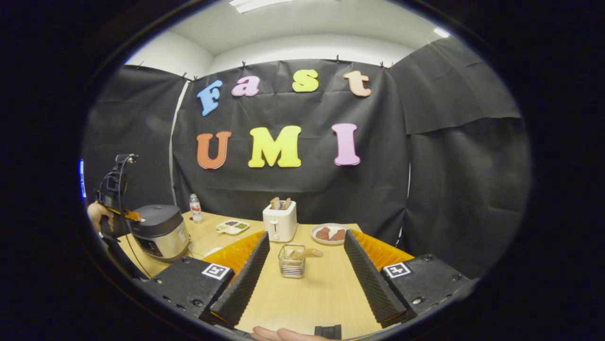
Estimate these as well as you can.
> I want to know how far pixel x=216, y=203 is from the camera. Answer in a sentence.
That's 0.968 metres.
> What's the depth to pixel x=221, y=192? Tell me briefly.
Looks like 0.968 metres.
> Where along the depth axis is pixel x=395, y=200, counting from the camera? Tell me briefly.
0.879 metres.
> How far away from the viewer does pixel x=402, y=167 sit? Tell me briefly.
0.870 metres or so.
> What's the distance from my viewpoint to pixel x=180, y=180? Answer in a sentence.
The depth is 0.981 metres.
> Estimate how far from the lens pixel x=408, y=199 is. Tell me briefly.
Around 0.849 metres.
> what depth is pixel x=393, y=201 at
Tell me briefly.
0.882 metres, roughly.
